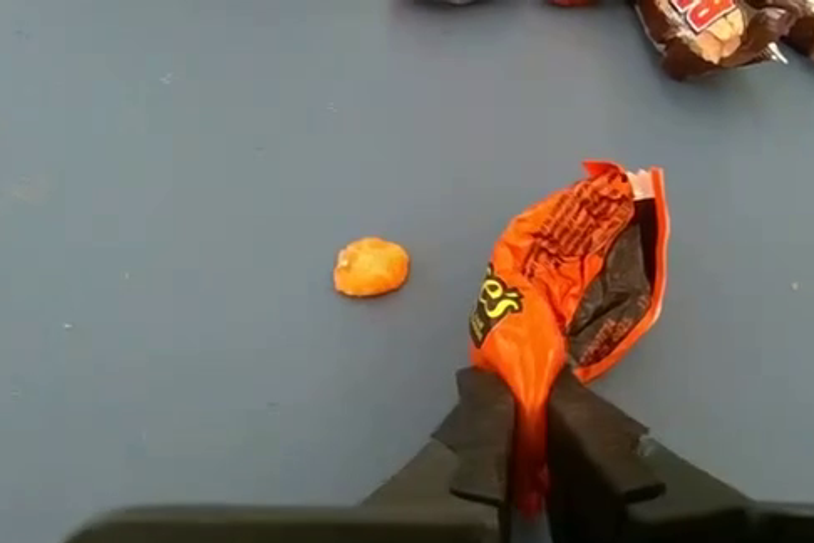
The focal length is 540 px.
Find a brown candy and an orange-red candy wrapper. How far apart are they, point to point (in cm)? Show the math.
Brown candy: at (710, 34), depth ≈ 16.8 cm
Orange-red candy wrapper: at (573, 284), depth ≈ 10.5 cm
Difference in the image plane ≈ 9.8 cm
Depth difference = 16.8 - 10.5 = 6.3 cm
Straight-line distance = √(difference in the image plane² + depth difference²) = √(9.8² + 6.3²) = 11.7 cm
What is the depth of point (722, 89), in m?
0.17
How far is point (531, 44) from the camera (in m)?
0.18
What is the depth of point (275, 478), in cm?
9.4
